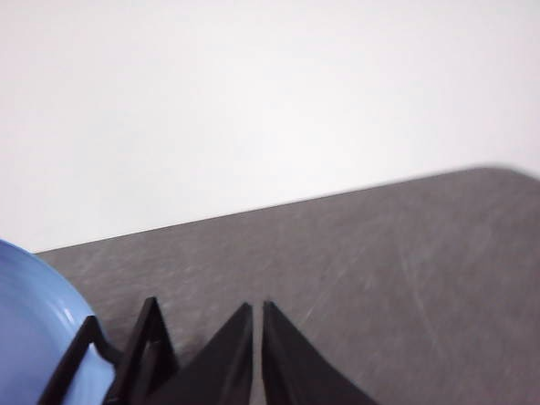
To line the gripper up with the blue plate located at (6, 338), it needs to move 19.4 cm left.
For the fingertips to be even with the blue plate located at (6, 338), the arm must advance 16.1 cm.
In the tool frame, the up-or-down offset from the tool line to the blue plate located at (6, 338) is 13.2 cm down.
